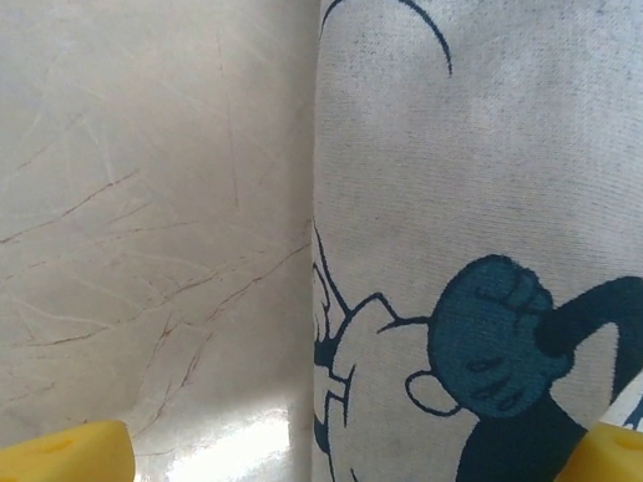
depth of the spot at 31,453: 3.0 inches.
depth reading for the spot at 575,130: 2.6 inches.
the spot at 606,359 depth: 2.7 inches.
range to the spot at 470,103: 2.9 inches.
